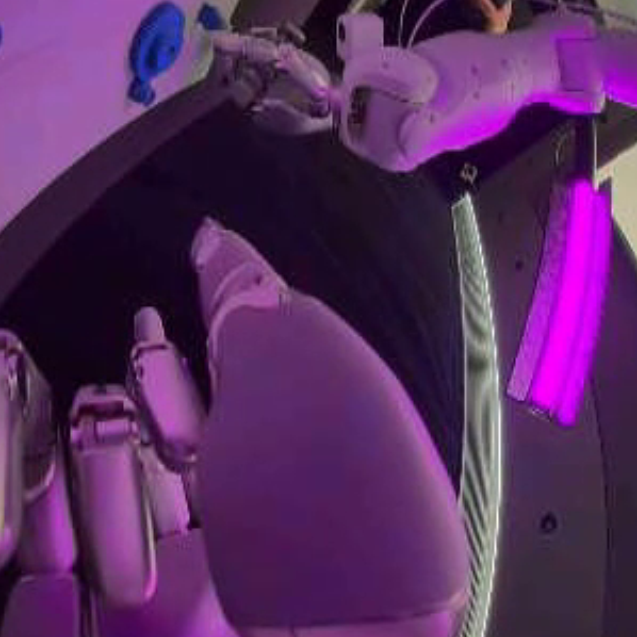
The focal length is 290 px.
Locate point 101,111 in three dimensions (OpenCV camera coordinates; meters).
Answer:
(-0.171, -0.151, 0.178)

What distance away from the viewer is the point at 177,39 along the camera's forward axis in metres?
0.189

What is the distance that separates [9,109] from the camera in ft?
0.279

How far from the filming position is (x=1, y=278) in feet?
0.506

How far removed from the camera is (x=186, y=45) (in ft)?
0.786

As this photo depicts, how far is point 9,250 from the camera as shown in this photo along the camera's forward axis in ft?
0.503

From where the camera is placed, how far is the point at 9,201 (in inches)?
4.82

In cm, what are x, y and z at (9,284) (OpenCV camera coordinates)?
(-29.2, -3.8, 17.2)

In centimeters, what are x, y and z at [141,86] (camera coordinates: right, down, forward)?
(-14.3, -17.5, 19.8)

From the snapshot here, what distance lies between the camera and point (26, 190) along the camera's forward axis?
0.449 ft

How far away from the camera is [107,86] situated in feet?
0.545

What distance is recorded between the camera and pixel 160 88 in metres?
0.249
